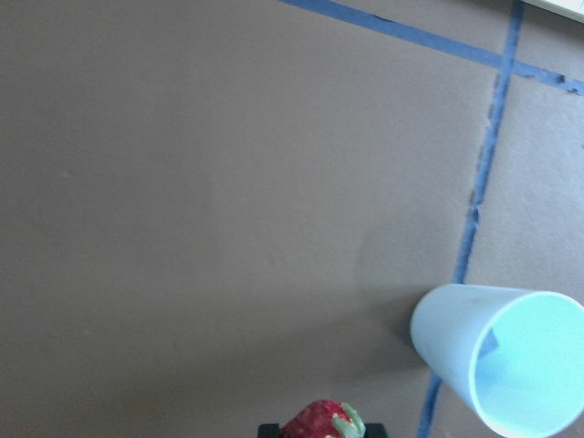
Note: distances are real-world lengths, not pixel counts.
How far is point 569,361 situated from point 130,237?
0.842 feet

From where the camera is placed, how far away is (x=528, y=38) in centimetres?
30.0

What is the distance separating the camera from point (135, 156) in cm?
24.8

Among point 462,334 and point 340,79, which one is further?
point 340,79

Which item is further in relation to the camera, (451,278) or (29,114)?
(451,278)

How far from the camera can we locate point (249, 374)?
10.51 inches

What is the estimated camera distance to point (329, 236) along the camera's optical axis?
0.902 ft

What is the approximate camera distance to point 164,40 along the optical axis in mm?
249

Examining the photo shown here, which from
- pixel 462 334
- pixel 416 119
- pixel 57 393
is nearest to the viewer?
pixel 462 334

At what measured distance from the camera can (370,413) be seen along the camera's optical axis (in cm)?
28.5

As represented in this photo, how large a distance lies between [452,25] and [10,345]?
33.9 centimetres

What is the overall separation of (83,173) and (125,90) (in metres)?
0.054

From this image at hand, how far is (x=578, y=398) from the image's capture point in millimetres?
221

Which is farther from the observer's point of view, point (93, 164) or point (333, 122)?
point (333, 122)

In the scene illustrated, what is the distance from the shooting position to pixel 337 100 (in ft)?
0.894

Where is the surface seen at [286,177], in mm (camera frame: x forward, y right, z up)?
(268, -3, 28)

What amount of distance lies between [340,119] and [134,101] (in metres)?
0.126

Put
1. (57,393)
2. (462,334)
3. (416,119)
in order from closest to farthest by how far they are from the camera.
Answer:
1. (462,334)
2. (57,393)
3. (416,119)

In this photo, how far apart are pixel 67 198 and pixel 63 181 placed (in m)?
0.010

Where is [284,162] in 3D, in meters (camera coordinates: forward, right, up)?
(0.267, -0.005, 0.037)

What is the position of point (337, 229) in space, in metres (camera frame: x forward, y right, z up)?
(0.276, 0.029, -0.005)

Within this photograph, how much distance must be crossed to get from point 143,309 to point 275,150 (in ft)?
0.410

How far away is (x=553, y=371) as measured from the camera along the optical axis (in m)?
0.238
